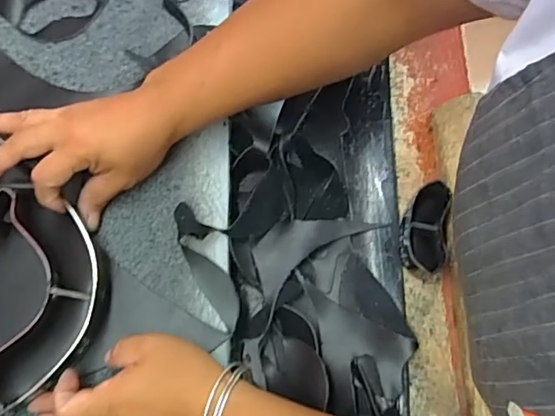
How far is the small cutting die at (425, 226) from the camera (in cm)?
42.3
